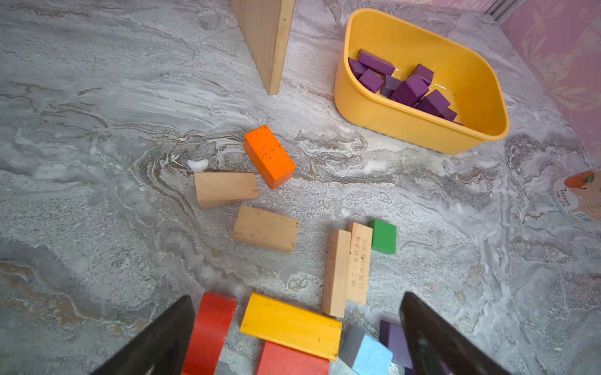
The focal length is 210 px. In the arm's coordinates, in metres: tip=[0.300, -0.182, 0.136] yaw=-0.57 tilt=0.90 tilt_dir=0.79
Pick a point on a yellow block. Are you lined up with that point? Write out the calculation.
Yellow block: pixel (276, 322)
Going straight down, the gripper lands at: (266, 290)
Error right in the picture ≈ 0.009 m
Error up in the picture ≈ -0.023 m
Picture right, in the arm's axes = (cos(yaw), sin(yaw)) = (cos(-0.57), sin(-0.57)) = (0.842, -0.540)
Picture up, in the arm's axes = (-sin(yaw), cos(yaw)) = (0.540, 0.842)
Move = error right * picture right + error up * picture up = 0.009 * (0.842, -0.540) + (-0.023) * (0.540, 0.842) = (-0.005, -0.024) m
Goal = tip + move = (0.300, -0.182) + (-0.005, -0.024) = (0.295, -0.206) m
Distance to move = sqrt((-0.005)^2 + (-0.024)^2) = 0.025 m
Lined up (within 0.02 m)? 0.025 >= 0.02, so no
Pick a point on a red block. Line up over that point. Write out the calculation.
Red block: pixel (282, 360)
Going straight down, the gripper lands at: (266, 290)
Error right in the picture ≈ 0.015 m
Error up in the picture ≈ -0.049 m
Picture right, in the arm's axes = (cos(yaw), sin(yaw)) = (cos(-0.57), sin(-0.57)) = (0.842, -0.540)
Picture up, in the arm's axes = (-sin(yaw), cos(yaw)) = (0.540, 0.842)
Move = error right * picture right + error up * picture up = 0.015 * (0.842, -0.540) + (-0.049) * (0.540, 0.842) = (-0.014, -0.049) m
Goal = tip + move = (0.300, -0.182) + (-0.014, -0.049) = (0.286, -0.231) m
Distance to move = sqrt((-0.014)^2 + (-0.049)^2) = 0.051 m
Lined up already (within 0.02 m)? 0.051 >= 0.02, so no
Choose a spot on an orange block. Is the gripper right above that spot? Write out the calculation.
Orange block: pixel (272, 160)
Going straight down, the gripper lands at: (266, 290)
Error right in the picture ≈ -0.003 m
Error up in the picture ≈ 0.120 m
Picture right, in the arm's axes = (cos(yaw), sin(yaw)) = (cos(-0.57), sin(-0.57)) = (0.842, -0.540)
Picture up, in the arm's axes = (-sin(yaw), cos(yaw)) = (0.540, 0.842)
Move = error right * picture right + error up * picture up = -0.003 * (0.842, -0.540) + 0.120 * (0.540, 0.842) = (0.062, 0.103) m
Goal = tip + move = (0.300, -0.182) + (0.062, 0.103) = (0.362, -0.079) m
Distance to move = sqrt(0.062^2 + 0.103^2) = 0.120 m
Lined up (within 0.02 m)? 0.120 >= 0.02, so no
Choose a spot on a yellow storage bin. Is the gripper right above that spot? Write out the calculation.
Yellow storage bin: pixel (466, 80)
Going straight down, the gripper lands at: (266, 290)
Error right in the picture ≈ 0.311 m
Error up in the picture ≈ 0.295 m
Picture right, in the arm's axes = (cos(yaw), sin(yaw)) = (cos(-0.57), sin(-0.57)) = (0.842, -0.540)
Picture up, in the arm's axes = (-sin(yaw), cos(yaw)) = (0.540, 0.842)
Move = error right * picture right + error up * picture up = 0.311 * (0.842, -0.540) + 0.295 * (0.540, 0.842) = (0.421, 0.080) m
Goal = tip + move = (0.300, -0.182) + (0.421, 0.080) = (0.721, -0.102) m
Distance to move = sqrt(0.421^2 + 0.080^2) = 0.429 m
Lined up (within 0.02 m)? 0.429 >= 0.02, so no
